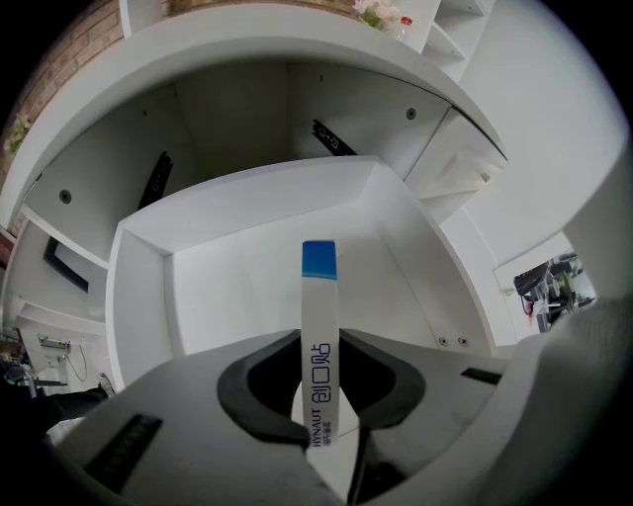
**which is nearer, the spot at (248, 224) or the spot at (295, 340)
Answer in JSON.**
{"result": "spot at (295, 340)"}

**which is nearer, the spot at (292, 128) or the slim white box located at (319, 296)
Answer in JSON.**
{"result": "slim white box located at (319, 296)"}

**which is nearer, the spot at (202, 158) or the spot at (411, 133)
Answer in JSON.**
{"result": "spot at (411, 133)"}

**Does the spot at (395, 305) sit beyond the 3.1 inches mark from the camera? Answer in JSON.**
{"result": true}

